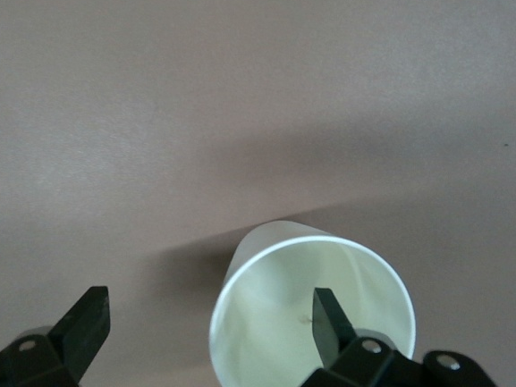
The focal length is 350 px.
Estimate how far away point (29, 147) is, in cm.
20.4
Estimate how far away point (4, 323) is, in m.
0.211
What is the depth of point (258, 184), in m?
0.208
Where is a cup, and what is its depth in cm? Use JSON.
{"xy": [262, 346], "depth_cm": 17.7}
